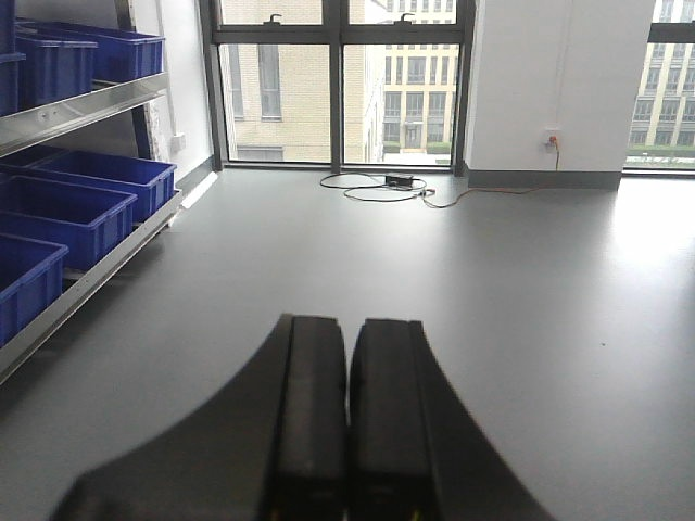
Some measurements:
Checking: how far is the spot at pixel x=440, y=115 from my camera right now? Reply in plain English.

The distance from the camera to the spot at pixel x=440, y=115 is 3475 millimetres.

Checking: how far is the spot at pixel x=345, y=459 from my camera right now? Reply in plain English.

The distance from the camera to the spot at pixel x=345, y=459 is 85 millimetres.

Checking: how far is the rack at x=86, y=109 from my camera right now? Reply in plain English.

The distance from the camera to the rack at x=86, y=109 is 1752 millimetres.

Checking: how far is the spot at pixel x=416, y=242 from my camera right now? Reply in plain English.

The distance from the camera to the spot at pixel x=416, y=242 is 2470 millimetres.

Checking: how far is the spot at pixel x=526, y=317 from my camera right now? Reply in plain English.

The distance from the camera to the spot at pixel x=526, y=317 is 1856 millimetres.

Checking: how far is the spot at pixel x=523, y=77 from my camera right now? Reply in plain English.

The distance from the camera to the spot at pixel x=523, y=77 is 3056 millimetres.

